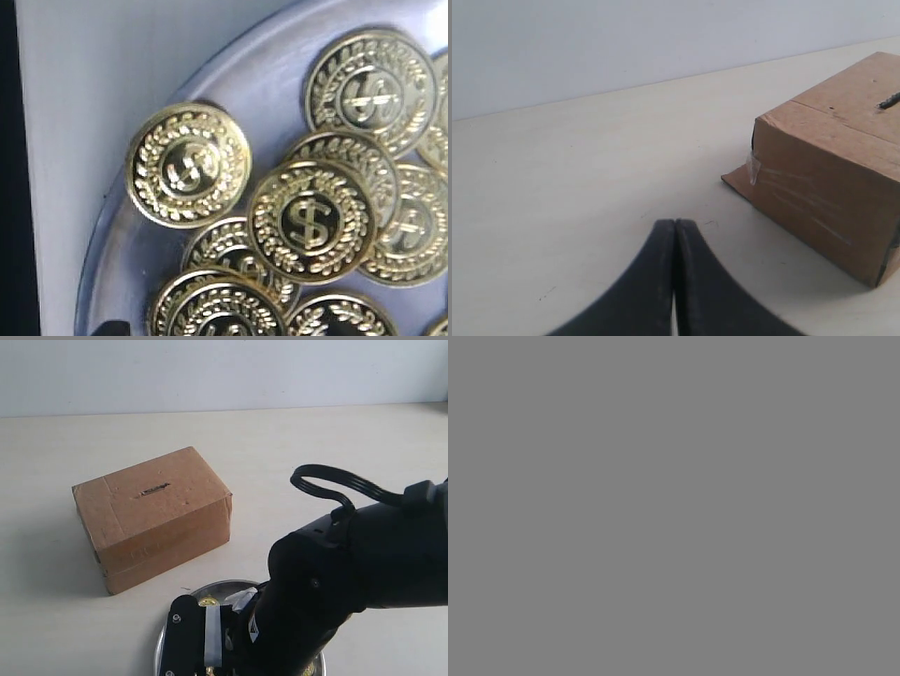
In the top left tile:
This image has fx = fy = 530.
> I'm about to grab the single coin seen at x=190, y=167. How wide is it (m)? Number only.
0.034
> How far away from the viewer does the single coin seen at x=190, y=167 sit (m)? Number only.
0.141
